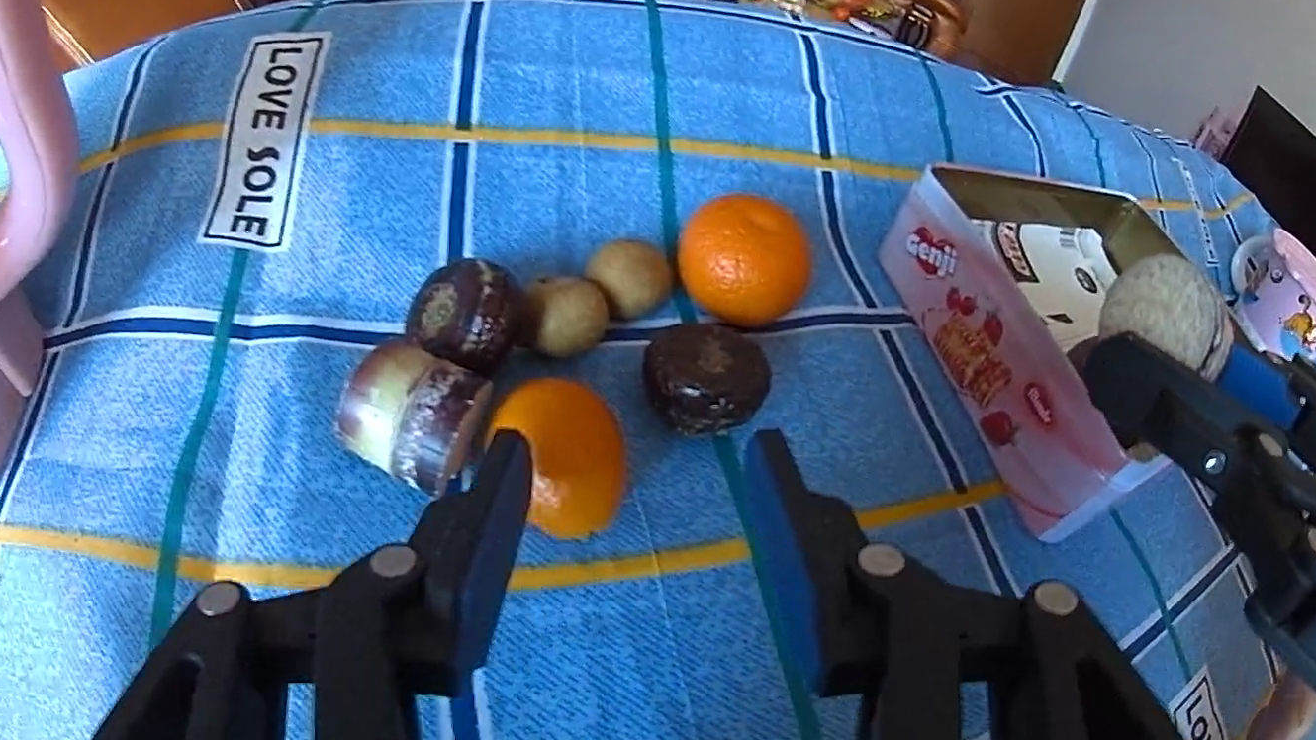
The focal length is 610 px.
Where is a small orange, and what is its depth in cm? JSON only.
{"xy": [742, 247], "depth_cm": 19.3}
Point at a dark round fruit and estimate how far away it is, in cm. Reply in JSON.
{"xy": [704, 377], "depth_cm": 16.2}
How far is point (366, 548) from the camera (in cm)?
13.0
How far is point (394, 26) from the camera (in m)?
0.222
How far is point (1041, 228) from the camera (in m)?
0.285
